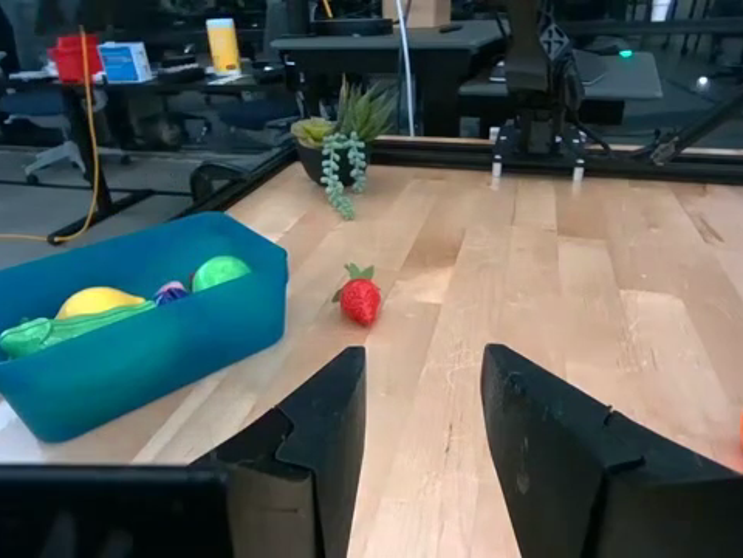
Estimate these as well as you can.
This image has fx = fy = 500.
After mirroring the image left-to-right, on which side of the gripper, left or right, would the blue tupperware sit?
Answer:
Right
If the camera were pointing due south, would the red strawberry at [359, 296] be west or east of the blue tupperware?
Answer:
West
